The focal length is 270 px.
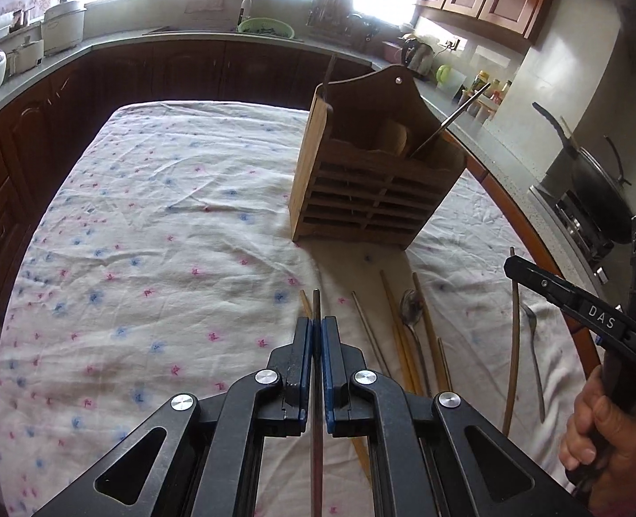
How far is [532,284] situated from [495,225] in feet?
1.153

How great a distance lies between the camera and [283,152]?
1.246 ft

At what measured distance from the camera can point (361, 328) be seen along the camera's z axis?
0.782 ft

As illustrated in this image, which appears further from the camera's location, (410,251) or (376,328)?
(410,251)

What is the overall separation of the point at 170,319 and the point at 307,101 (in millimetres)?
1352

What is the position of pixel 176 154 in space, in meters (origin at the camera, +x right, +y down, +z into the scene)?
(-0.193, -0.141, 0.317)

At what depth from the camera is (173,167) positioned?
300 millimetres

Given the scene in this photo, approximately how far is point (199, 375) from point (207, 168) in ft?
0.824

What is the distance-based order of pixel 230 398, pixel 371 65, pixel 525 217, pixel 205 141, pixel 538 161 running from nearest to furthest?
pixel 230 398
pixel 205 141
pixel 525 217
pixel 538 161
pixel 371 65

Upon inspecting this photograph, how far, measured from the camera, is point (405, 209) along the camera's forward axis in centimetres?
27.0

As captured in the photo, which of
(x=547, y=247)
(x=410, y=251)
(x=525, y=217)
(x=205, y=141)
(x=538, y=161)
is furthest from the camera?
(x=538, y=161)

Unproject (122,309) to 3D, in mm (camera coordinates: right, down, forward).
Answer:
(-161, 43, 180)

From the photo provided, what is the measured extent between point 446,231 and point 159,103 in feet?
1.814

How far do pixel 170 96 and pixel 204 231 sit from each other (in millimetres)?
1255

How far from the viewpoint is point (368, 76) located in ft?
0.691

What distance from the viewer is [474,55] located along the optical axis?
1.041 metres

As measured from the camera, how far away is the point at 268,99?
1187 mm

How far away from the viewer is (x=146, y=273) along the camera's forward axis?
0.208 metres

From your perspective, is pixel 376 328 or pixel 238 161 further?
pixel 238 161

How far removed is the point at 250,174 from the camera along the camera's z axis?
0.327m

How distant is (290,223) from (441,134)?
194 millimetres

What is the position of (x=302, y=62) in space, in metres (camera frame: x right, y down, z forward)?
(-0.069, -0.934, 1.060)

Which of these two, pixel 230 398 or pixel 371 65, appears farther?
pixel 371 65
